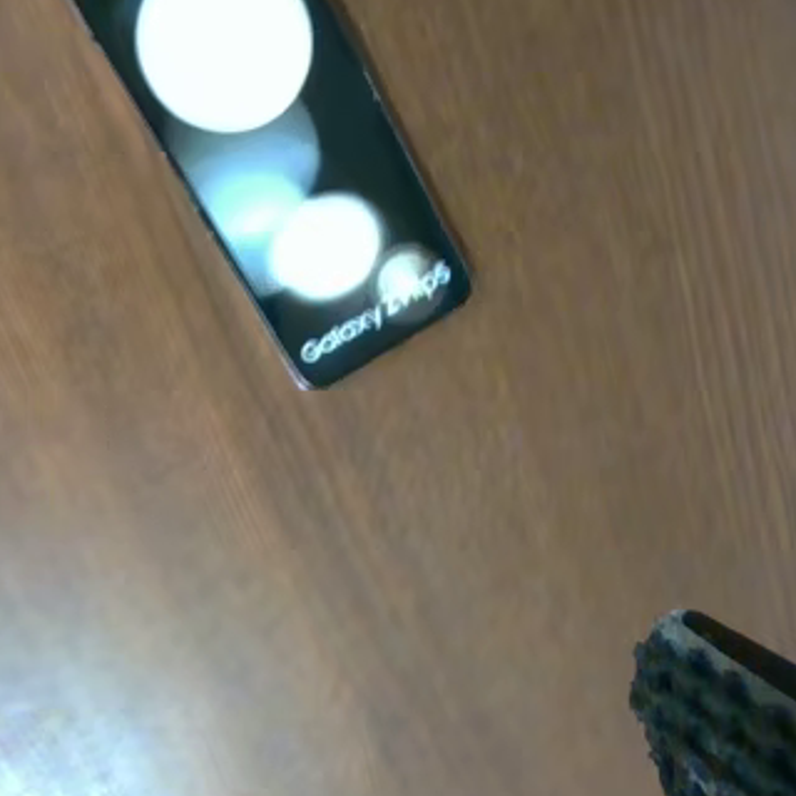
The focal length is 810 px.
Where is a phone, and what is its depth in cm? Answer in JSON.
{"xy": [202, 3], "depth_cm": 25.5}
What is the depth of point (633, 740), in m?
0.348
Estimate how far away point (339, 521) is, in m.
0.308
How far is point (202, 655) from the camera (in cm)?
31.3
